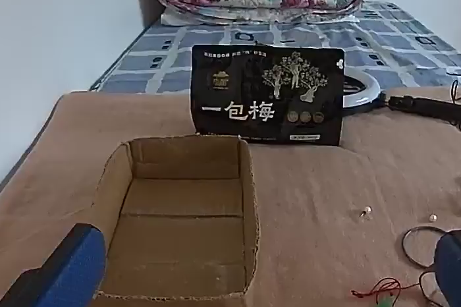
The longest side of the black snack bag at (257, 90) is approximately 9.3in.
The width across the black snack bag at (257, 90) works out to 5.7in.
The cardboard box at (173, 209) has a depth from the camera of 19.2in.
